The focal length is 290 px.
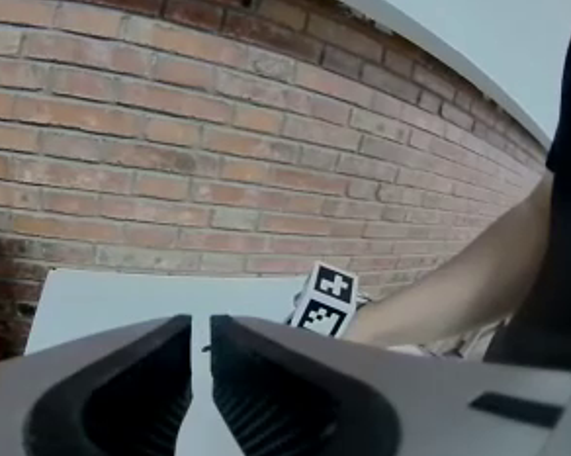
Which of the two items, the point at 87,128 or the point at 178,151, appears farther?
the point at 178,151

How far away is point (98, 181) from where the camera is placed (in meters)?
0.482

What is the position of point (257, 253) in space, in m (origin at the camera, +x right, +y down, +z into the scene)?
(-0.070, 0.065, 0.762)

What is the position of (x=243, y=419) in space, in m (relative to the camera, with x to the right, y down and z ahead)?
(-0.011, 0.070, 0.101)

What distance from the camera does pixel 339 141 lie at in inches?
29.03

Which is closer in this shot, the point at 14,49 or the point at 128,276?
the point at 14,49

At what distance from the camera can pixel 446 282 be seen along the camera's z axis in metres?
0.381

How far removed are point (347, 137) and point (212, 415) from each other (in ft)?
2.151

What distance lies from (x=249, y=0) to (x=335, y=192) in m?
0.511

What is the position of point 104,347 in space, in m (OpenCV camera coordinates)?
(-0.053, 0.040, 0.079)

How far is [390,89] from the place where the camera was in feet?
2.460

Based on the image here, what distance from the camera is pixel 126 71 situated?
42.0cm

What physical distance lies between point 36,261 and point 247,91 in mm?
583

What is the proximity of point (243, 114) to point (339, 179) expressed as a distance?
0.325 meters

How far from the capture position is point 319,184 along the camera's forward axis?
764 millimetres

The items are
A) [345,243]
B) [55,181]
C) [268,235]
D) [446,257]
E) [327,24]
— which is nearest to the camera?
[55,181]

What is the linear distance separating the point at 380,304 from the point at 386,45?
2.066ft

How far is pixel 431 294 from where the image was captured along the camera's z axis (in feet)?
1.254

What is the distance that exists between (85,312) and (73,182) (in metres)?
0.250

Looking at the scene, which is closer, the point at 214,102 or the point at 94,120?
the point at 94,120

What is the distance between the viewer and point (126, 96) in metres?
0.441

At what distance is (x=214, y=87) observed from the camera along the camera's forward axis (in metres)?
0.519

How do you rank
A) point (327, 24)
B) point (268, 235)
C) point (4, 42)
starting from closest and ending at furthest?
point (4, 42)
point (327, 24)
point (268, 235)
